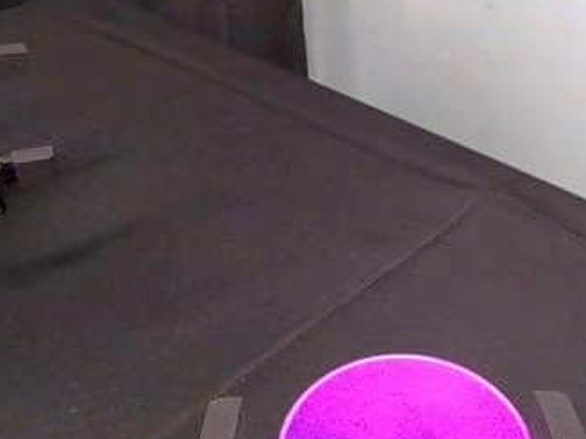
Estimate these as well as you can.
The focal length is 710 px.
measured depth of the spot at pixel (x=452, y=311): 36 centimeters
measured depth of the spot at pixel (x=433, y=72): 84 centimeters
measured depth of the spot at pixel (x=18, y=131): 55 centimeters
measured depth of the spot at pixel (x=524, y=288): 37 centimeters
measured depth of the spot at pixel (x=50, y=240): 43 centimeters
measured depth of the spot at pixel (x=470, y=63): 79 centimeters
